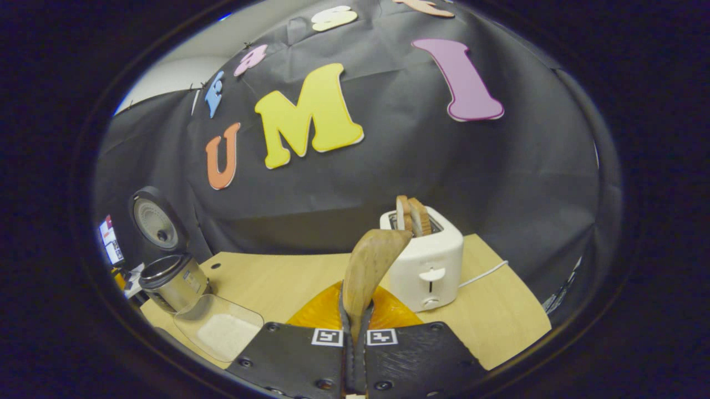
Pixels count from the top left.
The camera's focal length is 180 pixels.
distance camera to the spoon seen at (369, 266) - 94 millimetres.
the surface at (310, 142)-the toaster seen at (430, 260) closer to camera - The toaster seen at (430, 260).
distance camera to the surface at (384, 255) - 96 millimetres.
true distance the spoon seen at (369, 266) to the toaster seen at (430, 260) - 159 millimetres.
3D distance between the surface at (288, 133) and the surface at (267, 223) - 380 millimetres.
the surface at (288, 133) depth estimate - 482 millimetres.
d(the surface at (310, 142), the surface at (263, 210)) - 333 millimetres.
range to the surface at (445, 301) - 238 millimetres.
